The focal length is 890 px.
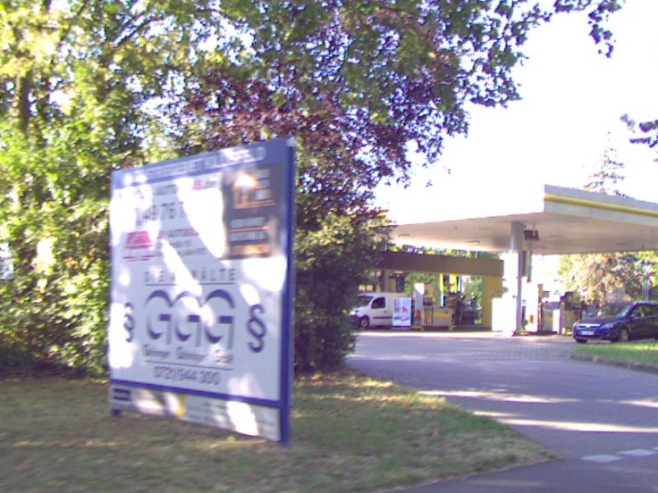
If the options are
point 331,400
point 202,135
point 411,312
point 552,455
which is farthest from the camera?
point 411,312

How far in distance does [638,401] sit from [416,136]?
20.3 ft

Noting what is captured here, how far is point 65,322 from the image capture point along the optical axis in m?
16.1

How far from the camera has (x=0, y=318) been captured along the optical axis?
1525 cm

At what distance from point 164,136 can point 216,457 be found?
813 centimetres

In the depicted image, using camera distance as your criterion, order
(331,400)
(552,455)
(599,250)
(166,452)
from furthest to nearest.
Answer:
(599,250), (331,400), (552,455), (166,452)

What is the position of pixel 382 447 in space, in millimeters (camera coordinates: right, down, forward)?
(495, 1858, 8518)

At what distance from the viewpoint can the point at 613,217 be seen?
3912cm

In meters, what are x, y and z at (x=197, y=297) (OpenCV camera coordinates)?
(-1.42, 0.52, 9.41)

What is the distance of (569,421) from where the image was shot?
11818 millimetres

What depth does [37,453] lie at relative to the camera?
25.5 feet

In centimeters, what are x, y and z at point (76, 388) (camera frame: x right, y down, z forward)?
(-391, 212, 1329)

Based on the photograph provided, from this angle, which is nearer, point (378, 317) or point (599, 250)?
point (378, 317)

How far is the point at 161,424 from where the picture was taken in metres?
9.65

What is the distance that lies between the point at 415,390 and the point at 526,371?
6.41 m

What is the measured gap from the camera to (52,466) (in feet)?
23.9

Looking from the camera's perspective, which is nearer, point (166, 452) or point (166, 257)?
point (166, 452)

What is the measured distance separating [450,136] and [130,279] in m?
10.8

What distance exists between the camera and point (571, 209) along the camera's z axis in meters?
36.2

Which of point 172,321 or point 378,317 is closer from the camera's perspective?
point 172,321

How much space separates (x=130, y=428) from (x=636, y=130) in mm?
19488

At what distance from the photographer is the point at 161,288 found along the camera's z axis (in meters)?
9.90

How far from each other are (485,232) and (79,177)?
111ft
